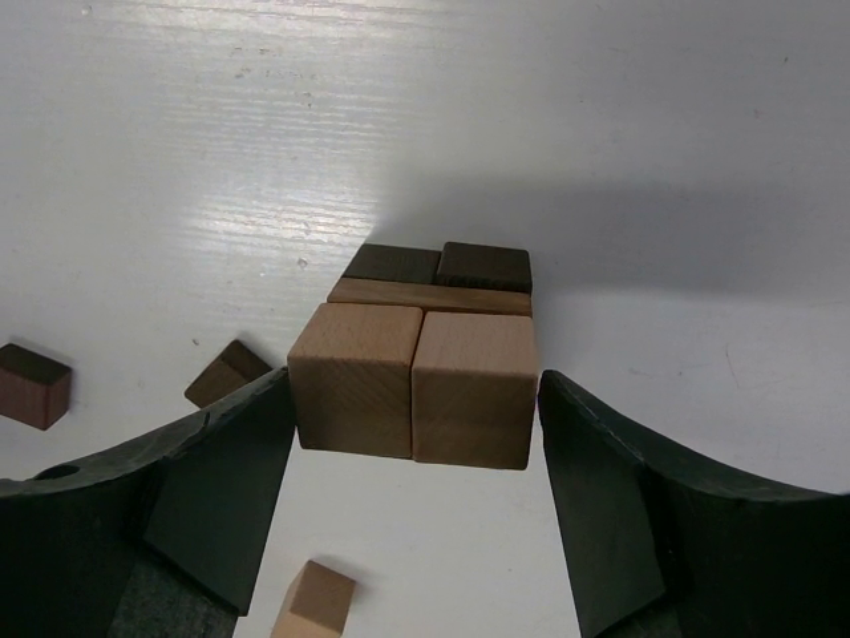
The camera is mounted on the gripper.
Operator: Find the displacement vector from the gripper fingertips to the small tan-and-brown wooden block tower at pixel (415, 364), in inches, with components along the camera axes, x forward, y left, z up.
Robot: (-0.9, 0.0, 0.3)
